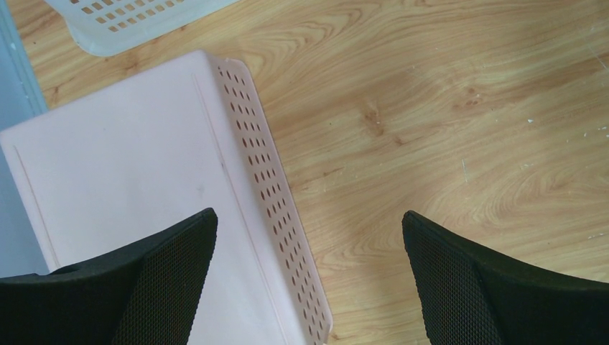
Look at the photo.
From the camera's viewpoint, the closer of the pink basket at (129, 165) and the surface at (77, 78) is the pink basket at (129, 165).
